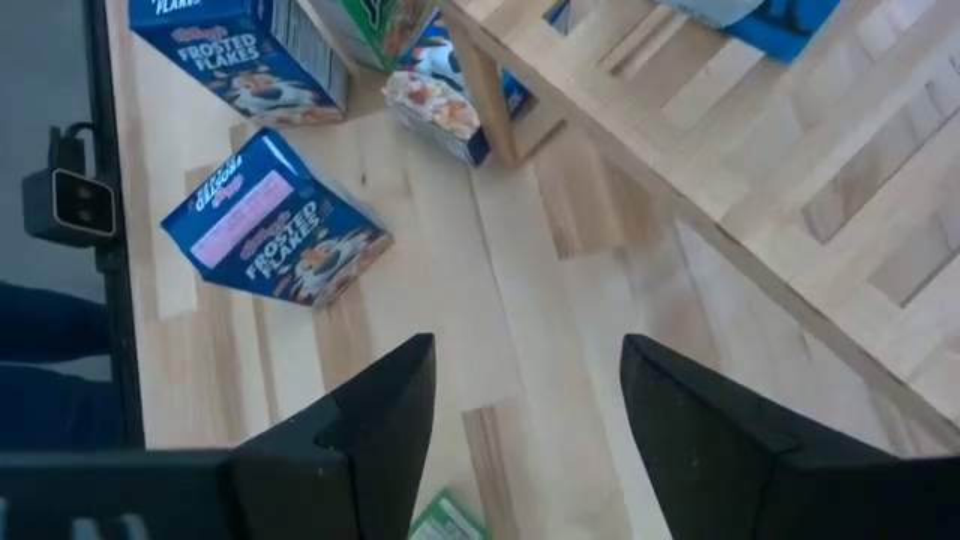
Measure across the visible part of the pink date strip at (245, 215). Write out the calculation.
Physical size ≈ 5.4 cm
Endpoints: (199, 260), (284, 178)
Size in pixels = sqrt((284 - 199)^2 + (260 - 178)^2) = 118 px
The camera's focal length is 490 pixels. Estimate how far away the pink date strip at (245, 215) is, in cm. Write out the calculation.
Distance = focal length * physical size / size in pixels = 490 * 5.4 / 118 = 22.4 cm
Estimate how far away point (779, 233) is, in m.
0.146
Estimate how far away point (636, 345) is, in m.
0.099
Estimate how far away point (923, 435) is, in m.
0.272
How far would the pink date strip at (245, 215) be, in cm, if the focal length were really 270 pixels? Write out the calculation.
Distance = focal length * physical size / size in pixels = 270 * 5.4 / 118 = 12.4 cm
